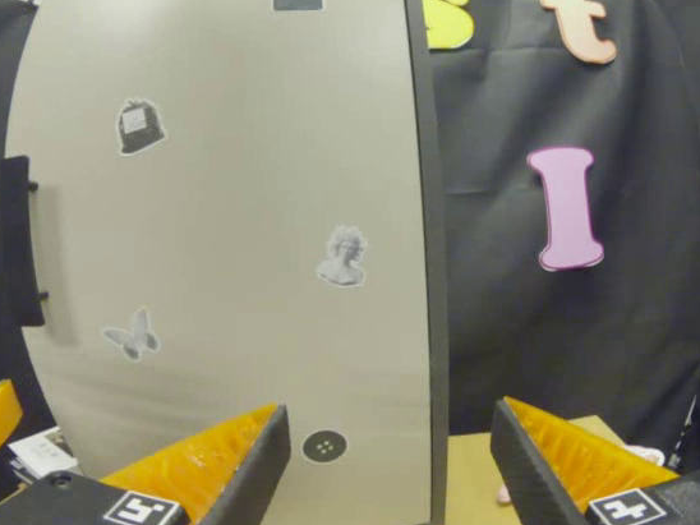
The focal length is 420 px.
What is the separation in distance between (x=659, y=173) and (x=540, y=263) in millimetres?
404

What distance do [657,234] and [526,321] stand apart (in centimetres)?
39.8

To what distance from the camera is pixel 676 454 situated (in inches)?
30.92

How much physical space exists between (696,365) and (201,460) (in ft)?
3.83

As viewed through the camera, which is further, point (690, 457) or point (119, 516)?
point (690, 457)

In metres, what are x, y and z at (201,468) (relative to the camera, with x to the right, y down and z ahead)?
(-0.045, 0.068, 0.101)

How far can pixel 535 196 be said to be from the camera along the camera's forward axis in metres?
0.79

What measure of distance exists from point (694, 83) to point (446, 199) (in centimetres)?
77.9

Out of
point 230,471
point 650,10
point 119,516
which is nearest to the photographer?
point 119,516

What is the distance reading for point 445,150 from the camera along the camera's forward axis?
0.83 m

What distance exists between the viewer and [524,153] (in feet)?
2.62

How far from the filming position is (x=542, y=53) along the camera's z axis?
763 mm

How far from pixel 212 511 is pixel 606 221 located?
93.0 centimetres

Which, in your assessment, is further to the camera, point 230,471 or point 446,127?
point 446,127

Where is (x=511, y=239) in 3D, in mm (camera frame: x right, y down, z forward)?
(336, -53, 807)

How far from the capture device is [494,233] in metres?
0.81

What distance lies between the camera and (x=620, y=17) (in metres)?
0.71

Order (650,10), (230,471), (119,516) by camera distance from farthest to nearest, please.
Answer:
1. (650,10)
2. (230,471)
3. (119,516)

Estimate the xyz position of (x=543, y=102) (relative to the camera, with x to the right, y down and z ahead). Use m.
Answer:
(0.428, -0.407, 0.781)

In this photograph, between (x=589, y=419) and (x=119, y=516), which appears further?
(x=589, y=419)

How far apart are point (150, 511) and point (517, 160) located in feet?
2.93

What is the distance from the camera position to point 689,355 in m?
0.76

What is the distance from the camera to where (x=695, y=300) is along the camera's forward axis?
2.429 feet
